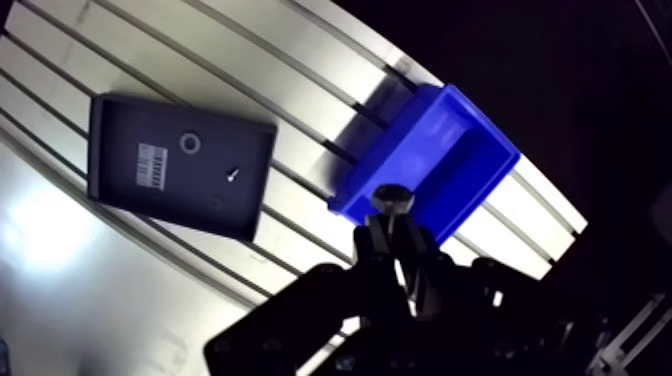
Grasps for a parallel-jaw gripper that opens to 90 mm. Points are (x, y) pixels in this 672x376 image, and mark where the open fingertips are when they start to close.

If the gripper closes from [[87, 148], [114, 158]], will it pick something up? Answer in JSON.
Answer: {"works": true}

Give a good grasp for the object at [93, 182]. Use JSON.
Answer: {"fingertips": [[154, 227], [161, 191]]}

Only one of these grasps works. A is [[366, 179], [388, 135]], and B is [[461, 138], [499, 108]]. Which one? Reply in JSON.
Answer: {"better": "B", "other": "too_narrow"}

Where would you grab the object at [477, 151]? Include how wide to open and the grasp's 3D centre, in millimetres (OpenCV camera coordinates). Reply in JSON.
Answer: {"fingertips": [[387, 106], [430, 134]], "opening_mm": 49, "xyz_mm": [81, -66, 344]}

